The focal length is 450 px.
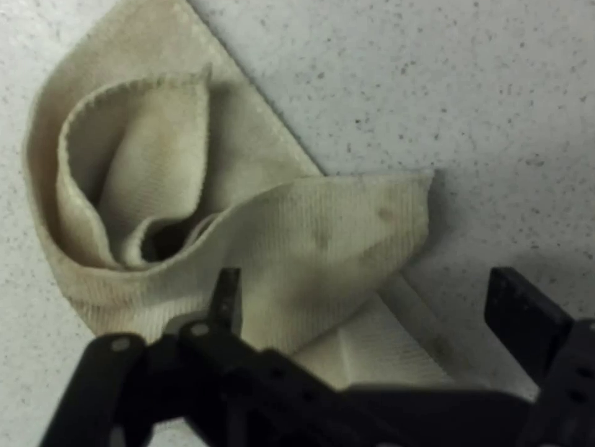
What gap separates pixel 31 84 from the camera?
18.5 cm

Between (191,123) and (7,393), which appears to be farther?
(7,393)

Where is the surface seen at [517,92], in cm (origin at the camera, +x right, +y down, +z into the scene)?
(8.2, -4.9, 17.5)

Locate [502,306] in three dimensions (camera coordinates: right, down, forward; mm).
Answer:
(67, 27, 152)

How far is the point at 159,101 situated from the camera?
6.92 inches

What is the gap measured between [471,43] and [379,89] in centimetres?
3.6

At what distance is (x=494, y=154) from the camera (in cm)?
18.2

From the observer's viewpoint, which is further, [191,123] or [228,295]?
[191,123]

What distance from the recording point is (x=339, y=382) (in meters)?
0.188

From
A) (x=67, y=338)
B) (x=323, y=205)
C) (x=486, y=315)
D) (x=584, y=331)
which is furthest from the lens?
(x=67, y=338)

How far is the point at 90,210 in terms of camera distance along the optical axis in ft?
0.538

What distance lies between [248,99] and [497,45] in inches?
3.71

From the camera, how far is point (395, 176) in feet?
0.606

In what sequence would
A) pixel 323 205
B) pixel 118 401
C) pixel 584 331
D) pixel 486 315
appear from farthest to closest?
pixel 323 205 > pixel 486 315 > pixel 584 331 > pixel 118 401

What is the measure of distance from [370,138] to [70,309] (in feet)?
0.531

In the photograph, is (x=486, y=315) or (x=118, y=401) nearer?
(x=118, y=401)

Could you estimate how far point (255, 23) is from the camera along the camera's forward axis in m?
0.173

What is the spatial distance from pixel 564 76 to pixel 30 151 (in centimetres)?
20.5

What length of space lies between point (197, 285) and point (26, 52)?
0.119 meters

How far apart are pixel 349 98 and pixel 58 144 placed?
0.118m

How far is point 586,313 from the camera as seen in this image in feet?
0.655

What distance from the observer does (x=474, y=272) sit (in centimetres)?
19.7

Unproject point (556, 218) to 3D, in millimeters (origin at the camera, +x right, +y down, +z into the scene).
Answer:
(104, -2, 188)
